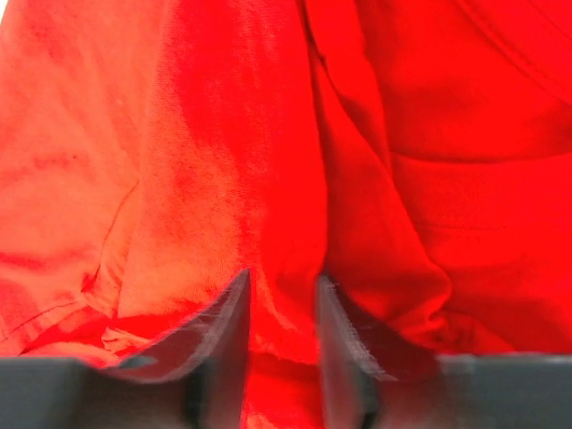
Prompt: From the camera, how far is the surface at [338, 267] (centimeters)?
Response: 14.2 cm.

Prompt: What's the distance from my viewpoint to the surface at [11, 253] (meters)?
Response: 0.284 m.

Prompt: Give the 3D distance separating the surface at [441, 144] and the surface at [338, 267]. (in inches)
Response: 2.0 in.

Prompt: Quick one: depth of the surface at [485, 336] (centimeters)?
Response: 12.9 cm.

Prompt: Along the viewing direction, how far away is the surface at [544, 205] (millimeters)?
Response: 108 mm.

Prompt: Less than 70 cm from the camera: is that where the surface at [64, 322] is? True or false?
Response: True.

